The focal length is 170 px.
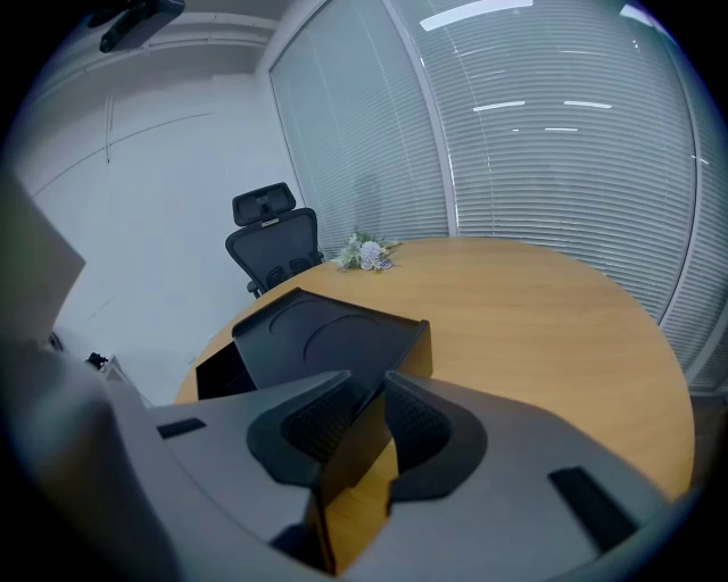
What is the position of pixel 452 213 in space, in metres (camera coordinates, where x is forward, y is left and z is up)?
(0.666, -0.362, 0.328)

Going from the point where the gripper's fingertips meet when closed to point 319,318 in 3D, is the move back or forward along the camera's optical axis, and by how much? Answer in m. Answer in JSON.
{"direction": "forward", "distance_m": 0.083}

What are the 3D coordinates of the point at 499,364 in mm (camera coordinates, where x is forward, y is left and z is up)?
(160, -151, -87)

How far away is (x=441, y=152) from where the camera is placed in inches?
22.16

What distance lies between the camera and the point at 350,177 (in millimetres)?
916

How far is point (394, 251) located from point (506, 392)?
56.9cm

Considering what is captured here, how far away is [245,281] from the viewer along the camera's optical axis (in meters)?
1.228

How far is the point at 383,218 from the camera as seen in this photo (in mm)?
925

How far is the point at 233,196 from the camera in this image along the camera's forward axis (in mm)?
1040

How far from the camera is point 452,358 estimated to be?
0.189 m

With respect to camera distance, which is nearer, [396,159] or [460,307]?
[460,307]

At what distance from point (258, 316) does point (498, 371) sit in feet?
1.072

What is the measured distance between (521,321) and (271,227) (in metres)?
1.028

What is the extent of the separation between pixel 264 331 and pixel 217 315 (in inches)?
55.35

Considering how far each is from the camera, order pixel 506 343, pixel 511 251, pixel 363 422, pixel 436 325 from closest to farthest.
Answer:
pixel 363 422 → pixel 506 343 → pixel 436 325 → pixel 511 251

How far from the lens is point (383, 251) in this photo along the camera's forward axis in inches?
18.34

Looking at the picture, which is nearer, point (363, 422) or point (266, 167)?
point (363, 422)

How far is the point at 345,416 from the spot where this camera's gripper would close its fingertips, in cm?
3.2

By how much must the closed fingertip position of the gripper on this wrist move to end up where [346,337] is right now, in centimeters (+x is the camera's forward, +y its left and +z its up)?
(4.8, 1.3, 0.8)

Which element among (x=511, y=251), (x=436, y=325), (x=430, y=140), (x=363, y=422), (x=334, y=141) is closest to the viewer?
(x=363, y=422)

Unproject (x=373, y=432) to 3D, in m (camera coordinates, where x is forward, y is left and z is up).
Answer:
(0.108, -0.004, -0.109)

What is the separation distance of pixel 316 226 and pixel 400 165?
0.585 metres

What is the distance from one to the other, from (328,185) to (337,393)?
1261mm

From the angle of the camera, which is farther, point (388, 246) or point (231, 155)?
point (231, 155)

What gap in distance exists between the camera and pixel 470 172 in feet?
1.797

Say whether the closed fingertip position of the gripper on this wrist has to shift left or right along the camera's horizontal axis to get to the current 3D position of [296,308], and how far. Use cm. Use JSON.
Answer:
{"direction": "left", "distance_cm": 9.5}

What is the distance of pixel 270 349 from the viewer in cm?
16.0
